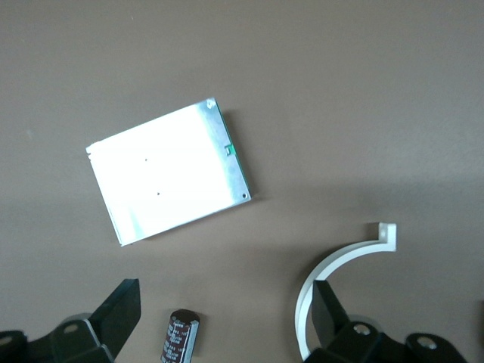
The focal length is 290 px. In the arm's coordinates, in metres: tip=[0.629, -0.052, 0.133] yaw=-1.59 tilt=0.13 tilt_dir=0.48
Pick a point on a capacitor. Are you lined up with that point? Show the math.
Capacitor: at (184, 323)
Going straight down, the gripper lands at: (243, 248)
Offset right in the picture ≈ -0.057 m
Offset up in the picture ≈ -0.067 m
Picture right, in the arm's axes = (cos(yaw), sin(yaw)) = (cos(-1.59), sin(-1.59)) = (-0.019, -1.000)
Picture up, in the arm's axes = (-sin(yaw), cos(yaw)) = (1.000, -0.019)
Move = offset right * picture right + offset up * picture up = -0.057 * (-0.019, -1.000) + (-0.067) * (1.000, -0.019) = (-0.066, 0.058) m
New position = tip + move = (0.629, -0.052) + (-0.066, 0.058) = (0.563, 0.006) m
Length of the move = sqrt((-0.066)^2 + 0.058^2) = 0.088 m
Lined up (within 0.02 m)? 0.088 >= 0.02, so no
